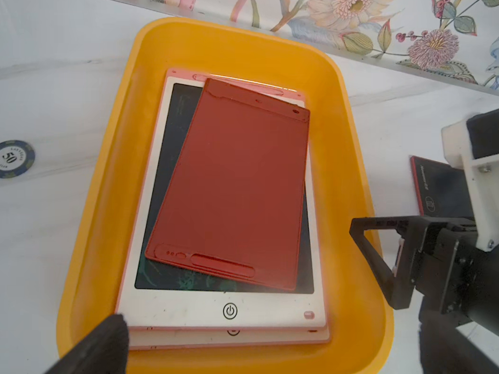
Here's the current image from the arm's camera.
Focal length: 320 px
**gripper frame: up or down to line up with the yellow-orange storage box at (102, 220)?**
Down.

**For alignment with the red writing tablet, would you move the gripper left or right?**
Left.

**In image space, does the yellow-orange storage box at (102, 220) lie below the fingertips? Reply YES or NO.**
NO.

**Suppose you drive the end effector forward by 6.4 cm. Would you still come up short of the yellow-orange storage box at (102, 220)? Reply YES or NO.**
YES.

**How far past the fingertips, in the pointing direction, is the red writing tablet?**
~22.2 cm.

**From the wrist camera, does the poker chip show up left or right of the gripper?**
Left.

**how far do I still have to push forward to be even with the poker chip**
~21.1 cm.

